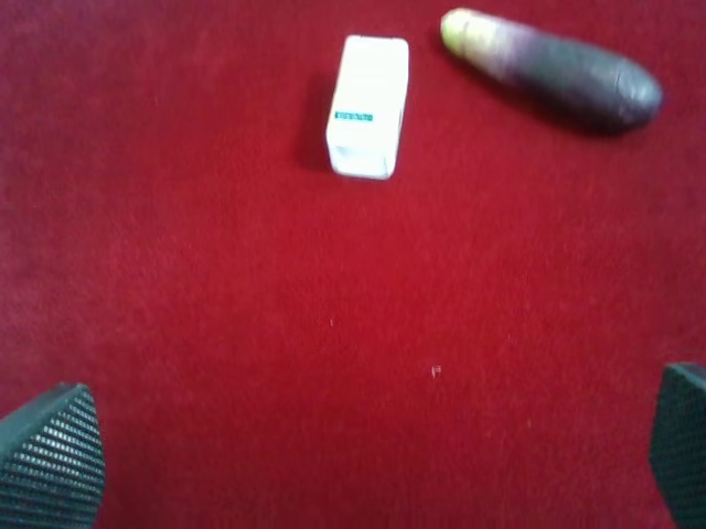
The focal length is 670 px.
[request] Which of these is closer to the viewer: point <678, 402> or point <282, 71>?
[reply] Point <678, 402>
[request] What depth does the camera see point <282, 135> at? A rough figure will do. Write numbers in words.
[reply] Forty-five centimetres
[request] depth of point <300, 378>
A rough figure will do. Write numbers in words.
[reply] Thirty-eight centimetres
[request] What distance is point <684, 400> from the camera at? A rough figure will do. Write numbers in words.
[reply] Eleven centimetres
[request] What's the depth of point <239, 401> in this frame? A rough figure will do. Write numbers in words.
[reply] Thirty-seven centimetres
[request] Can you tell how far point <645, 254> is from the camera? A rough figure will do. Write numbers in words.
[reply] Forty centimetres
